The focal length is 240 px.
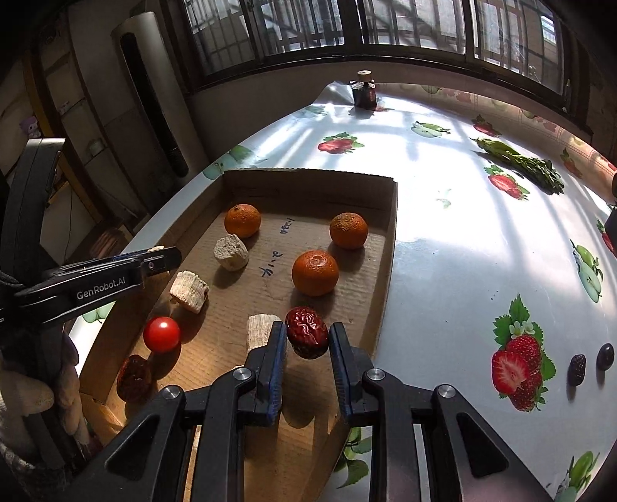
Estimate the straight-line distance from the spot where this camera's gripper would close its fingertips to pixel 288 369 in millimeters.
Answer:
35

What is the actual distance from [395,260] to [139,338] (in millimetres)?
242

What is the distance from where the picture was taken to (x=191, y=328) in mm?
174

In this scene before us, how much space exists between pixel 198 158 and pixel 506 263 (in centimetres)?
198.1

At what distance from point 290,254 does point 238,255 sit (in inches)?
1.76

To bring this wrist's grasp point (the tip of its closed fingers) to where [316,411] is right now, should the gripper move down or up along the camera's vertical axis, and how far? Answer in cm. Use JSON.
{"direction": "down", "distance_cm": 5.1}

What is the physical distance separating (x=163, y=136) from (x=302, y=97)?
3.357 ft

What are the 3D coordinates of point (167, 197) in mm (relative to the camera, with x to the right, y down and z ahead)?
(-1186, -604, 1745)

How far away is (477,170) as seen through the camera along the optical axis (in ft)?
0.817

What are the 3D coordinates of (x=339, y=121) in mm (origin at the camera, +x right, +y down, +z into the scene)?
(70, -293, 410)

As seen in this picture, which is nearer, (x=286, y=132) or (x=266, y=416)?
(x=266, y=416)

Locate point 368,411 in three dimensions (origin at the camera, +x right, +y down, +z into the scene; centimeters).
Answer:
(2.1, 4.7, 6.5)

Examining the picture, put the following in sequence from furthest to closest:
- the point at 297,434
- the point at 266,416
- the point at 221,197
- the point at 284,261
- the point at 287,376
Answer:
the point at 221,197
the point at 284,261
the point at 287,376
the point at 297,434
the point at 266,416

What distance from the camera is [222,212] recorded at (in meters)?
0.266

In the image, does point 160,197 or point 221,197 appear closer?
point 221,197

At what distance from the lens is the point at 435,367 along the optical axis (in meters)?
0.127

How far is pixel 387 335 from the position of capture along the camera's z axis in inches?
5.86

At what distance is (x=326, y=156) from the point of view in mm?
315

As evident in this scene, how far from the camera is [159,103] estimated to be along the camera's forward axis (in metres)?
1.102

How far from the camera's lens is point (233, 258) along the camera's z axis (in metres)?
0.190

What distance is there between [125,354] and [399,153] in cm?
41.4

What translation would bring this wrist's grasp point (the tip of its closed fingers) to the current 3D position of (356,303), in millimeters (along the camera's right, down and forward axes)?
(36, -10, 37)

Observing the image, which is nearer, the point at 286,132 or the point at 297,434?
the point at 297,434

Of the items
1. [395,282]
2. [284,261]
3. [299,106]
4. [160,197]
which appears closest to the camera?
[395,282]

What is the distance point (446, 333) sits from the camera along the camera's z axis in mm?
139

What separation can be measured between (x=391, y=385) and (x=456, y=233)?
18.0cm

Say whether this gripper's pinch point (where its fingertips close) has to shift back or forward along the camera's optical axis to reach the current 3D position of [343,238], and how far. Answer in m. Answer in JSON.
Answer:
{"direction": "forward", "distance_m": 0.054}
